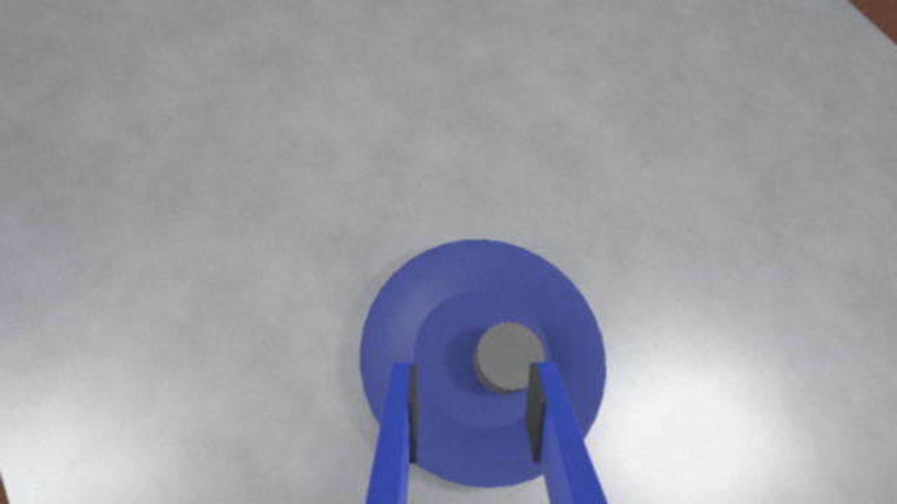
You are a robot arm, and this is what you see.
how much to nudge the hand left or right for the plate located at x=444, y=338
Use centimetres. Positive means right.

-0.6

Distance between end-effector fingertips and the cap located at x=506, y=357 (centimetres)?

28.0

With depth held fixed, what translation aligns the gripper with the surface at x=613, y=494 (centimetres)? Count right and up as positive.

+12.9, -25.4

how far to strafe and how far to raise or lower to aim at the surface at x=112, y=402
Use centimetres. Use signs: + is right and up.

-27.0, -17.8

